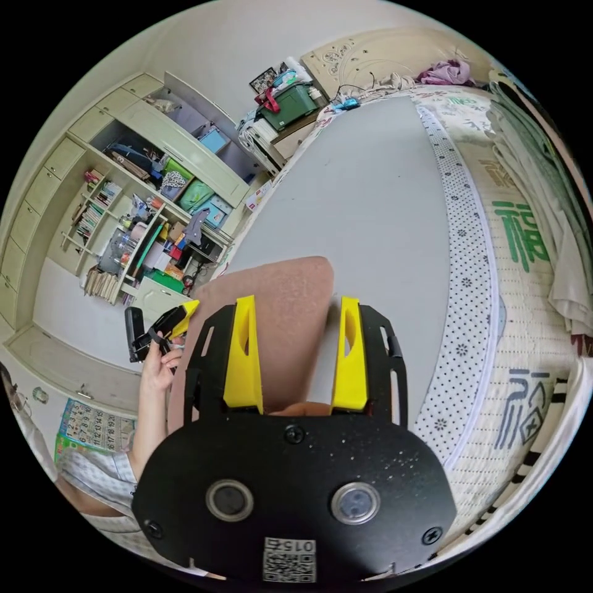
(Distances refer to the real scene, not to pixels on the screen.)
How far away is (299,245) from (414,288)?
0.654 ft

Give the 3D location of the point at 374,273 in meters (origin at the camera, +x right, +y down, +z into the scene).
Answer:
(0.092, -0.030, 0.190)

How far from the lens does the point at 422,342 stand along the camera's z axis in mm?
134

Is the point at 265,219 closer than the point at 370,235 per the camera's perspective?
No

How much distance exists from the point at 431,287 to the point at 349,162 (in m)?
0.388

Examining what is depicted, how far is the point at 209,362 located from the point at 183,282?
2.741m

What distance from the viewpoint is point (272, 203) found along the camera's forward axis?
0.471 metres

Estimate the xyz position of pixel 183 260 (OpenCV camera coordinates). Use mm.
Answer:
(-1643, -566, 2181)

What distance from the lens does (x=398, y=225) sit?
19.3 centimetres

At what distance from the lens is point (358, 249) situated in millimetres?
218

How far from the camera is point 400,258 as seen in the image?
0.580 ft

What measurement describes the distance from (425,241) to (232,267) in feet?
1.364

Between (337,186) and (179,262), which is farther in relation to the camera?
(179,262)

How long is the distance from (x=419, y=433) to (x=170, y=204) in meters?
2.496

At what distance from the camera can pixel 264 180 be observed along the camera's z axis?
2.441 meters

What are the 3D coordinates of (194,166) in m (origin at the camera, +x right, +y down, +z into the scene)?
(-1.310, -1.716, 1.610)

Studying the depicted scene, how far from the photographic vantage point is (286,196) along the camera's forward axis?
1.449ft

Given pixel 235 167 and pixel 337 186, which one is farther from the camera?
pixel 235 167

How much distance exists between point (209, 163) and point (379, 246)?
268.2 centimetres

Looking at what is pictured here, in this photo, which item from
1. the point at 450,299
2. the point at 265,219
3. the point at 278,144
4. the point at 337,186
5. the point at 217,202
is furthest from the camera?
the point at 217,202

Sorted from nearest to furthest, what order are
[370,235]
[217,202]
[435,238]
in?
[435,238] < [370,235] < [217,202]

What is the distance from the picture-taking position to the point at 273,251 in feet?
1.114

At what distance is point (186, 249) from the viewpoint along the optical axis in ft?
6.813
